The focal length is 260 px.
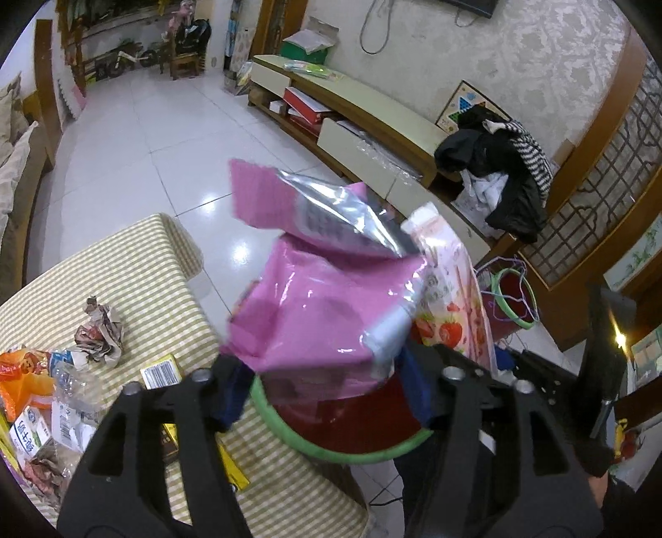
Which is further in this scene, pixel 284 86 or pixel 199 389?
pixel 284 86

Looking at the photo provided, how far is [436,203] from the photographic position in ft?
2.993

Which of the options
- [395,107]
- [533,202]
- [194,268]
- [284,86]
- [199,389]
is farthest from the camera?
[284,86]

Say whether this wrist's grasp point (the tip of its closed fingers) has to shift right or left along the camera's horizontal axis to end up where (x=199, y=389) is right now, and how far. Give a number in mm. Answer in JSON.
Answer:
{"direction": "left", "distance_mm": 40}

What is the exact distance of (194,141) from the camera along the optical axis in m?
1.188

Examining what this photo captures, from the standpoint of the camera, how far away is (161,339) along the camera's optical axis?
22.9cm

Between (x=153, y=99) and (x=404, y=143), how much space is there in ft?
7.001

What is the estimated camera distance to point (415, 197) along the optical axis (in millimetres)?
969

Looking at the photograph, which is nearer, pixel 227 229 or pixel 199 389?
pixel 199 389

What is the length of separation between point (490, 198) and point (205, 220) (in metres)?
1.057

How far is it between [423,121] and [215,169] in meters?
1.038

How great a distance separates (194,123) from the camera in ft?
4.303

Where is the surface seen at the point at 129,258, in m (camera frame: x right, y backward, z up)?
(-0.276, -0.270, 0.003)

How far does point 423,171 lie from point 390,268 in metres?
0.940

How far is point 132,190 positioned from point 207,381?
1247 mm

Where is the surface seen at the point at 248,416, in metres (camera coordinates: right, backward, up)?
(-0.082, -0.211, -0.157)

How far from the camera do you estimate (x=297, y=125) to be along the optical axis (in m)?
1.309

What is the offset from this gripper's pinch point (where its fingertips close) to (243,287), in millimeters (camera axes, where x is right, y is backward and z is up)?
(-278, -653, -55)

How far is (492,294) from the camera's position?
0.715 meters

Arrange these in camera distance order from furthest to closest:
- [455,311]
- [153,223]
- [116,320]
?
[153,223] → [116,320] → [455,311]

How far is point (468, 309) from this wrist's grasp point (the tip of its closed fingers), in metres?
0.114

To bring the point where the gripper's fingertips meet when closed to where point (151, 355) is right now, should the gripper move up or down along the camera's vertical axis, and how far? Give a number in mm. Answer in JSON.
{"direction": "down", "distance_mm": 70}

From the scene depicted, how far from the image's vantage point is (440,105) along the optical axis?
1029mm

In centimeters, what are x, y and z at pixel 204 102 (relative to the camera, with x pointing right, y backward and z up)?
(-98.0, -152.7, 122.2)

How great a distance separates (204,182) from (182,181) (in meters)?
0.113

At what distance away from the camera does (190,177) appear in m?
1.014

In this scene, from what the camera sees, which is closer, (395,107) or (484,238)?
(484,238)
